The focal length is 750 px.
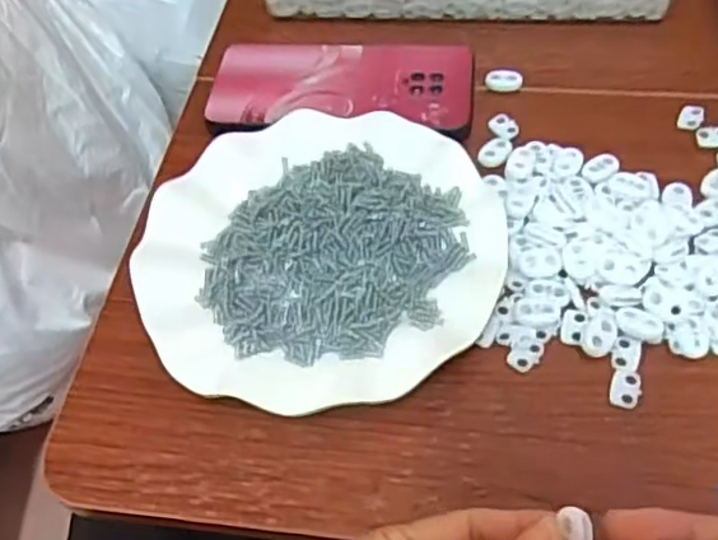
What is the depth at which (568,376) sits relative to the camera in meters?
0.355

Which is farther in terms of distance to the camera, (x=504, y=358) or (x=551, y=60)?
(x=551, y=60)

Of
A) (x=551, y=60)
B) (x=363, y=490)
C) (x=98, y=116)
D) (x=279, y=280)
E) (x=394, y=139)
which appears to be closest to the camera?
(x=363, y=490)

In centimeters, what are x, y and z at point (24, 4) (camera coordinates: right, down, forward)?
(-30.5, -24.2, 68.7)

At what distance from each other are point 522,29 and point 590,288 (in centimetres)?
21.9

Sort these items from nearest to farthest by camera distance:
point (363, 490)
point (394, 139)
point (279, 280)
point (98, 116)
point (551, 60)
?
1. point (363, 490)
2. point (279, 280)
3. point (394, 139)
4. point (551, 60)
5. point (98, 116)

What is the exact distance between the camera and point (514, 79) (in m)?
0.472

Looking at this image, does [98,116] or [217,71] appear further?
[98,116]

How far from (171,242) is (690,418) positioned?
0.882 feet

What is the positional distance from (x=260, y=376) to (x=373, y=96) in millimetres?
201

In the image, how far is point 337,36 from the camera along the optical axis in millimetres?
510

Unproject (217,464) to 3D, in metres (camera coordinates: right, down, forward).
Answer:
(-0.065, 0.089, 0.343)

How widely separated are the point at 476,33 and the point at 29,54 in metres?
0.406

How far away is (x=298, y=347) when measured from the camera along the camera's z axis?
36.3 centimetres

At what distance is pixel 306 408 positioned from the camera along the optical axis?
335 mm

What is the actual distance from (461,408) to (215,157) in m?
0.198

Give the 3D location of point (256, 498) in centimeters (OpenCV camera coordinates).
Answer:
(-4.5, 10.1, 33.4)

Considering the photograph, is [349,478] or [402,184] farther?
[402,184]

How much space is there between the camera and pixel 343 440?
0.346m

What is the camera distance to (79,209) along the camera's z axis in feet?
2.315

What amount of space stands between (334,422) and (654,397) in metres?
0.148

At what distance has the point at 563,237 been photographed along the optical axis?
0.388 meters

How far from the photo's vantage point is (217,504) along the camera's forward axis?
333mm
